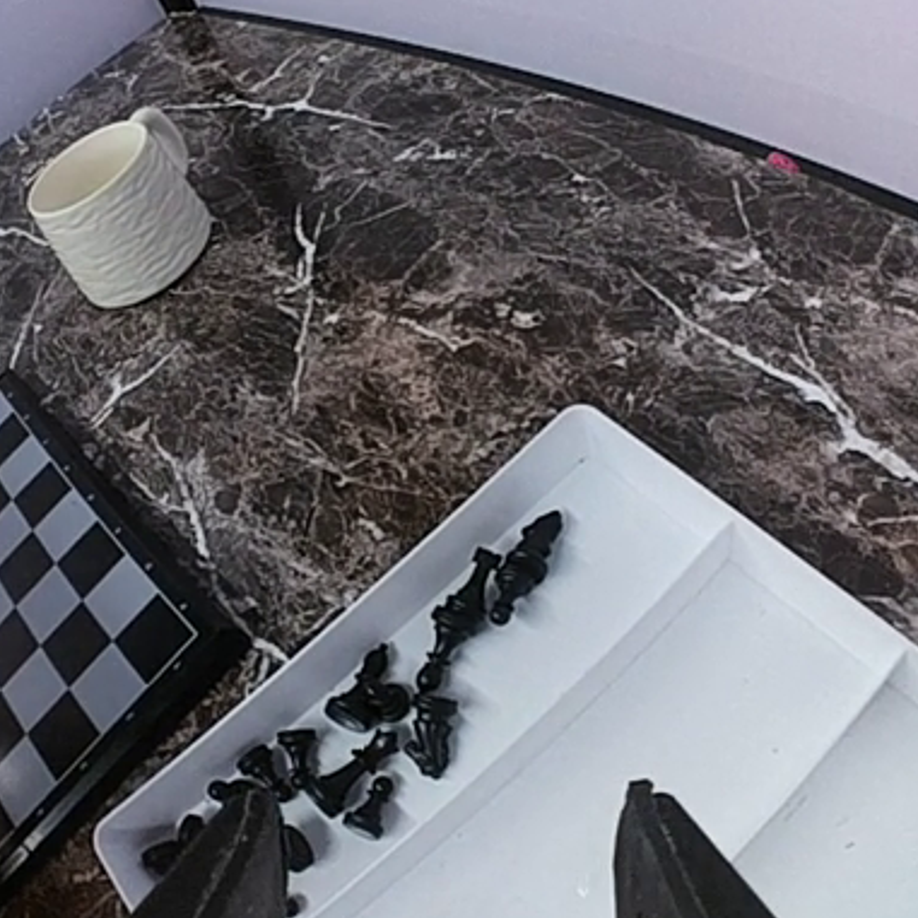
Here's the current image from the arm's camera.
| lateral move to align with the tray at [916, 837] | right: 16.0 centimetres |
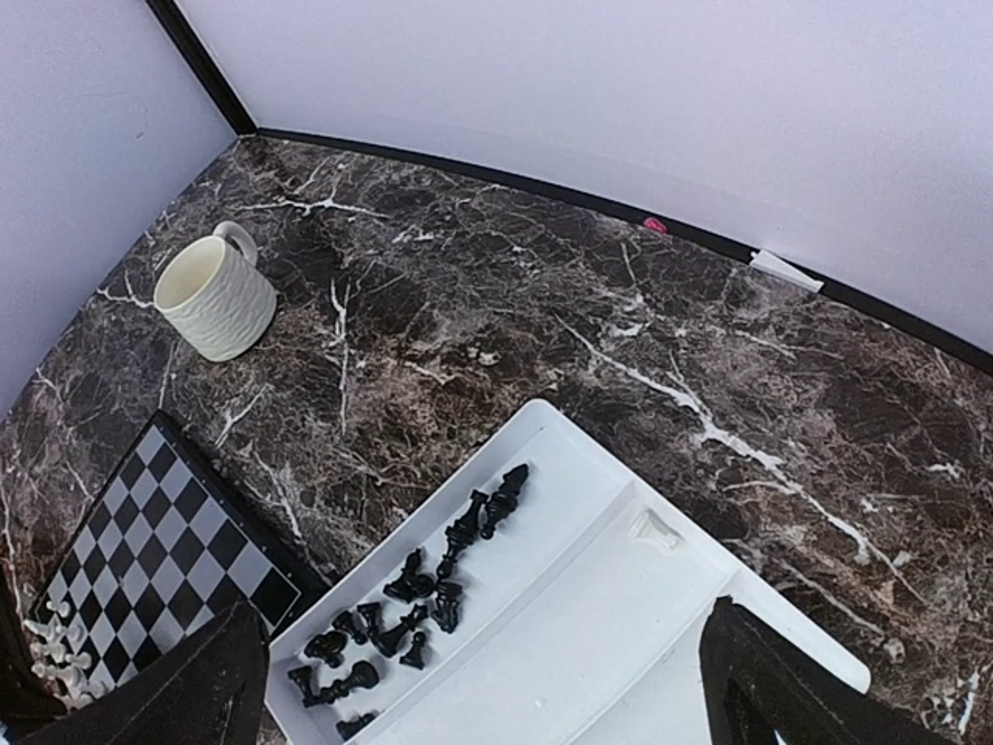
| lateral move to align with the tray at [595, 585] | right: 6.6 centimetres |
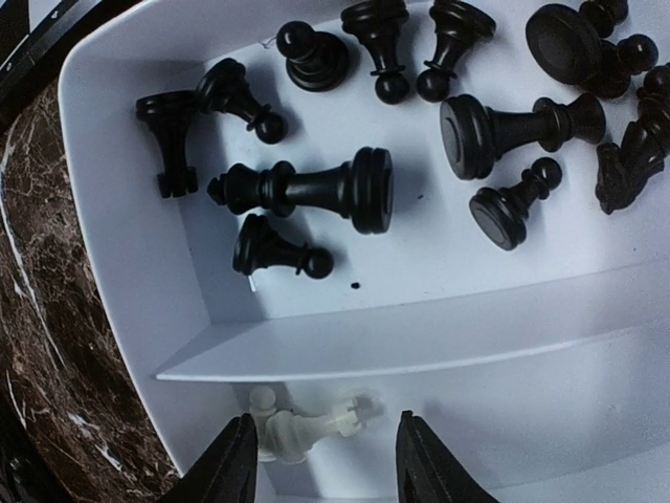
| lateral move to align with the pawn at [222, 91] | left: 2.5 centimetres |
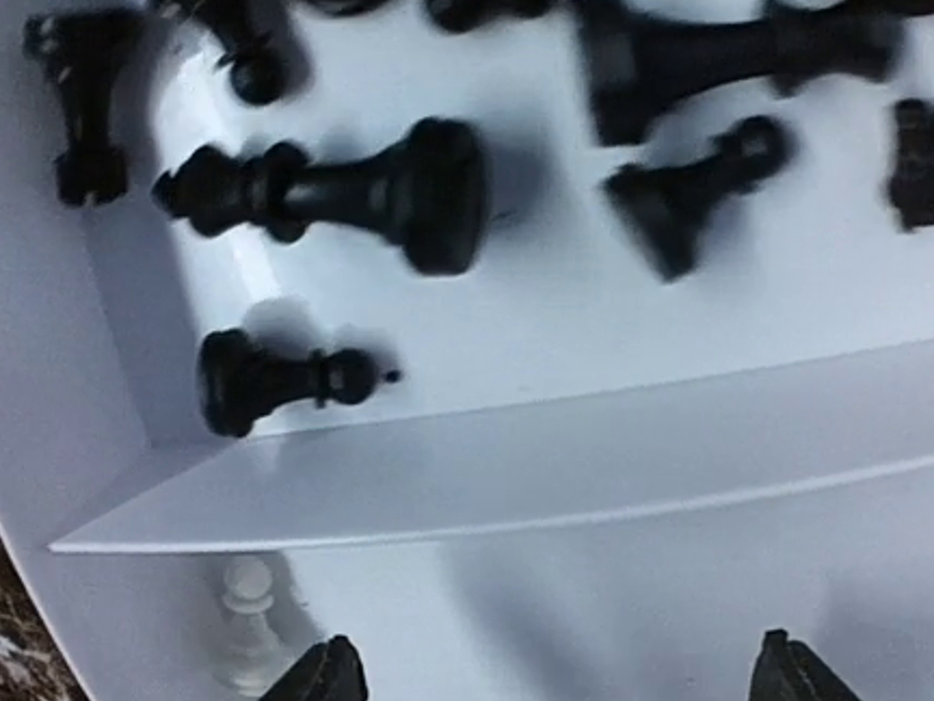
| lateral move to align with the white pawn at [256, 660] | left: 5.7 centimetres |
